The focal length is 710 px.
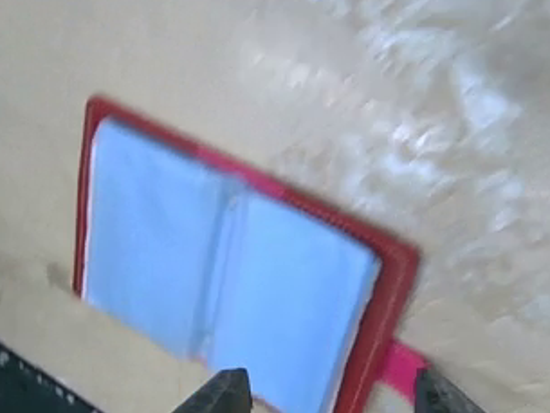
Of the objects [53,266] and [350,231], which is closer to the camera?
[350,231]

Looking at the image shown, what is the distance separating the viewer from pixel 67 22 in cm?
31.4

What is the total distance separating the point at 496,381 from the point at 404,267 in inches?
2.20

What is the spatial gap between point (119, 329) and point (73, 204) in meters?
0.065

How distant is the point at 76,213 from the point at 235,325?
10.2cm

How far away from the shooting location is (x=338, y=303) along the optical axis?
268 millimetres

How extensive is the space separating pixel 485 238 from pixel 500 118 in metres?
0.042

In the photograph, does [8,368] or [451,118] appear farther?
[8,368]

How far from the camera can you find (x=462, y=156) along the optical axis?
238 millimetres

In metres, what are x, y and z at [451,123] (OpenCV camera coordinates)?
(0.059, -0.027, 0.237)

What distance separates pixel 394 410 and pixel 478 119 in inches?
4.93

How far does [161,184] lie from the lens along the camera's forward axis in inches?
11.79

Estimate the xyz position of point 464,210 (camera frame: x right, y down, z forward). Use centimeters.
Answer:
(6.6, 0.1, 24.3)

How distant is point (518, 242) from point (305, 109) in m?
0.090

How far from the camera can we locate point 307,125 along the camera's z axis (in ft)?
0.874

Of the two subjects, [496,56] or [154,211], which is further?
[154,211]

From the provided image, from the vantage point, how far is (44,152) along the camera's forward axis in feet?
1.136

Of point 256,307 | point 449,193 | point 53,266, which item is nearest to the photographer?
point 449,193

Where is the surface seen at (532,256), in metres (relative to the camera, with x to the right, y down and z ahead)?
(0.087, 0.017, 0.234)

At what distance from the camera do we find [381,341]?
10.57 inches

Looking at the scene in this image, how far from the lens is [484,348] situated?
25.4 cm

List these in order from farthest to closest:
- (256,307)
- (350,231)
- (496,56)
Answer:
(256,307) → (350,231) → (496,56)

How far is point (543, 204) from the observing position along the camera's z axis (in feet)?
0.746
